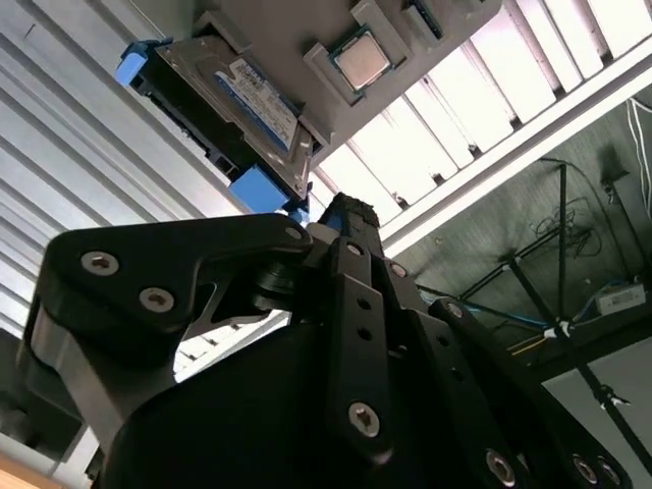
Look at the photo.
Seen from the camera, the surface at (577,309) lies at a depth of 150.0 centimeters.
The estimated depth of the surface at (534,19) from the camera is 30.9 centimeters.
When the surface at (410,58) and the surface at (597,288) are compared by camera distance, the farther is the surface at (597,288).
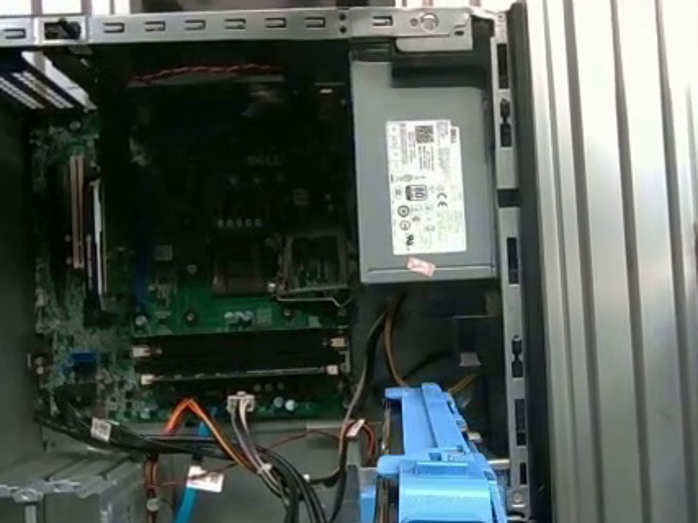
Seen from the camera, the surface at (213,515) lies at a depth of 52.0 centimeters.
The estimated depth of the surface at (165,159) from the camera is 52.4 centimeters.
